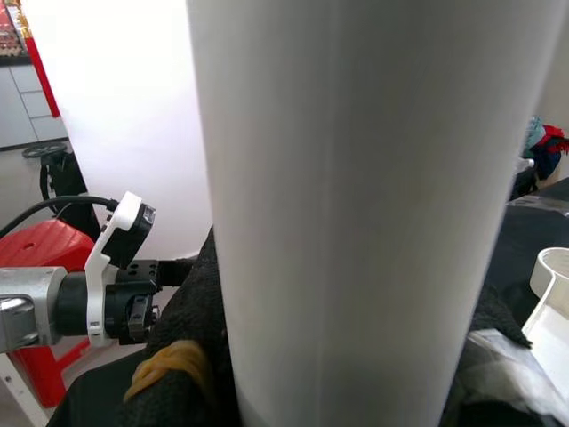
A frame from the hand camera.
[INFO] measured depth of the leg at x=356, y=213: 5.1 cm.
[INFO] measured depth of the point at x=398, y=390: 6.4 cm.
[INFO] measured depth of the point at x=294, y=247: 5.5 cm.
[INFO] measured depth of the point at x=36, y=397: 100.7 cm.
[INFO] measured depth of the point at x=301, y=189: 5.2 cm.
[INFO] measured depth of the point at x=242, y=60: 4.9 cm.
